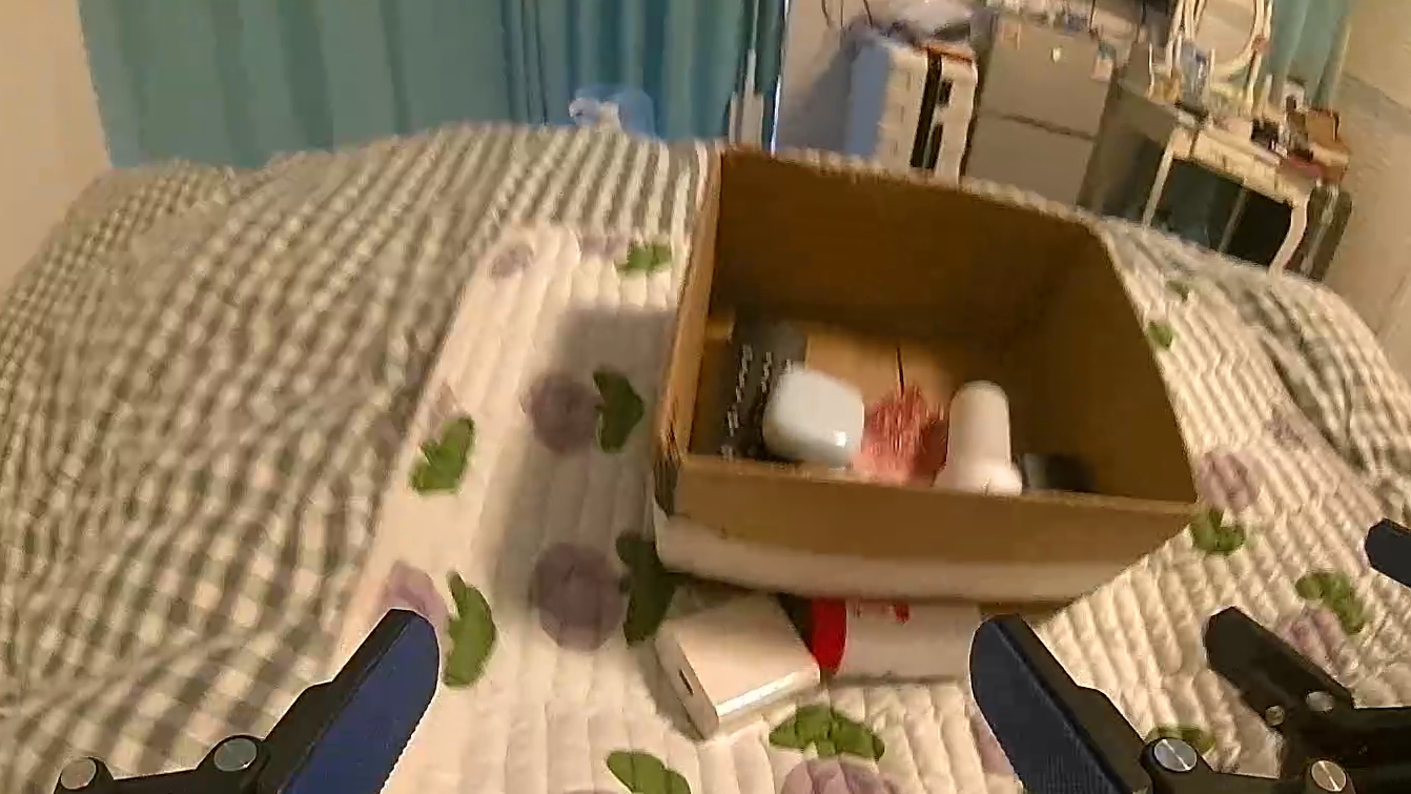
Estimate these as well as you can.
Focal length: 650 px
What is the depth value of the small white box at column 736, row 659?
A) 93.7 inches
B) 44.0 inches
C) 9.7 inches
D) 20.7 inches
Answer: C)
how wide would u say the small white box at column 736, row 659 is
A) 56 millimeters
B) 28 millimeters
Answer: A)
